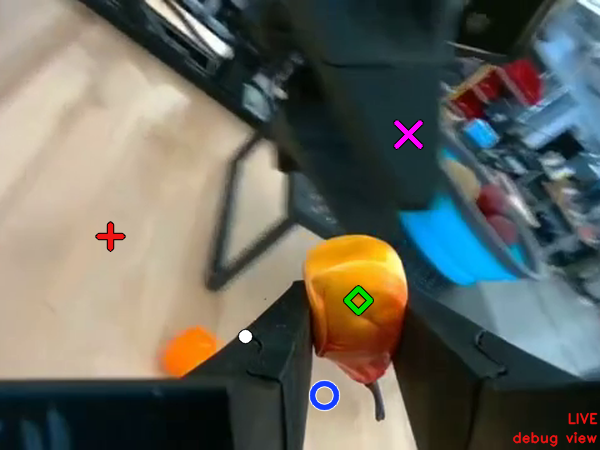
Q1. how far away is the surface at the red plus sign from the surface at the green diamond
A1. That's roughly 30.7 cm.

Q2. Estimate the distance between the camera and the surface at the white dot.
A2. Its depth is about 7.2 cm.

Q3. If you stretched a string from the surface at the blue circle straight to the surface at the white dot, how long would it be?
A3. Roughly 37.5 cm.

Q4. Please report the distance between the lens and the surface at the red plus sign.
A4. 34.3 cm from the camera.

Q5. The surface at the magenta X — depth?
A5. 9.6 cm, roughly.

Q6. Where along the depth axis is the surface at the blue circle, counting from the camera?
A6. It's roughly 41.2 cm from the lens.

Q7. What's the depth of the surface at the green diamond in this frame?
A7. I'd estimate 8.9 cm.

